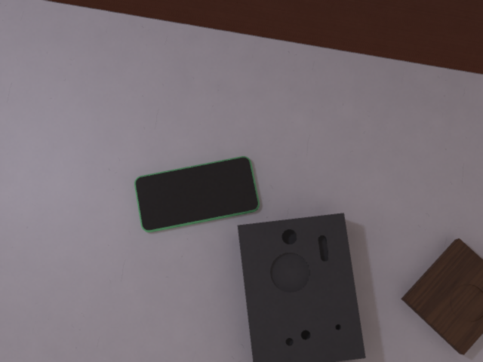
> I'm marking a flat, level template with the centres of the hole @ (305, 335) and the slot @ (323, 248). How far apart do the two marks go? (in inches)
4.2 inches
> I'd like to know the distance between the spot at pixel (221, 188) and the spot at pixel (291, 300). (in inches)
6.8 inches
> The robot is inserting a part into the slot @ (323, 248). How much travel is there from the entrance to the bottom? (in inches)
0.3 inches
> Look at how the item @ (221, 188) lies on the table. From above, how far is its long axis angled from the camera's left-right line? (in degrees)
11 deg
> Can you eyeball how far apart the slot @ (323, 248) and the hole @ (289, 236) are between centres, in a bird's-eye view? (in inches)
1.7 inches
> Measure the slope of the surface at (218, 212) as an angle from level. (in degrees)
0 deg
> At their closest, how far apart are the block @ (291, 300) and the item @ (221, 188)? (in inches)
0.7 inches
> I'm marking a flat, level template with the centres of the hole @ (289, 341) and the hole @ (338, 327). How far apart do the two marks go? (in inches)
2.4 inches
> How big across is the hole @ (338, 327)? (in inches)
0.3 inches
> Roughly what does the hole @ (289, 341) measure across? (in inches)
0.4 inches
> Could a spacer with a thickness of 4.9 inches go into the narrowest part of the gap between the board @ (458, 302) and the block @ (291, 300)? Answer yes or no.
No
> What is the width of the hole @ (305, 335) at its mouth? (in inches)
0.5 inches
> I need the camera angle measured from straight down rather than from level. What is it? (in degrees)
11 deg
